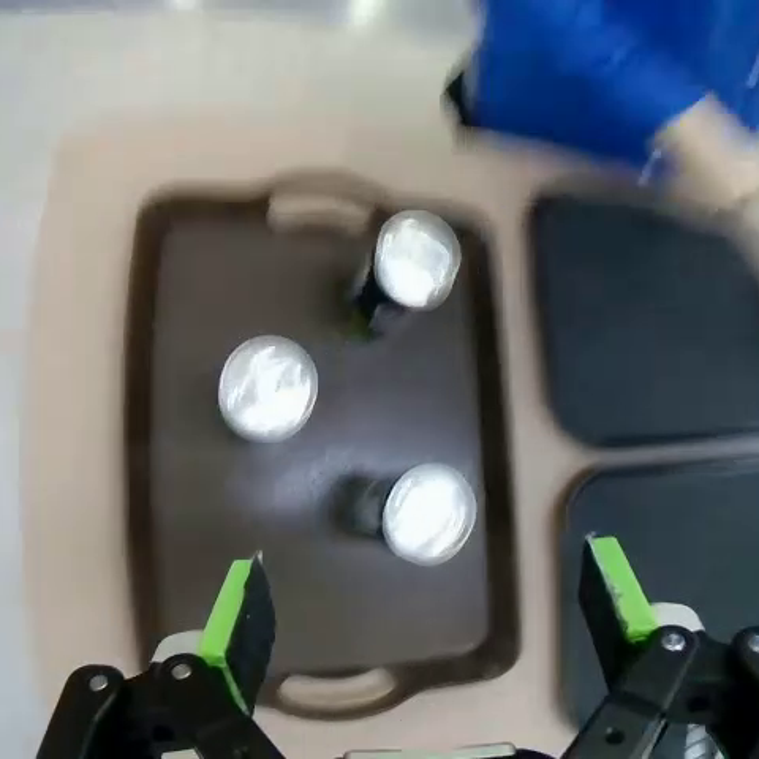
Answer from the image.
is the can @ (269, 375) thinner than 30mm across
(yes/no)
No.
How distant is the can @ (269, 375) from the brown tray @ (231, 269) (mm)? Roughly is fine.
159mm.
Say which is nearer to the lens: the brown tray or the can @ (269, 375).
The can.
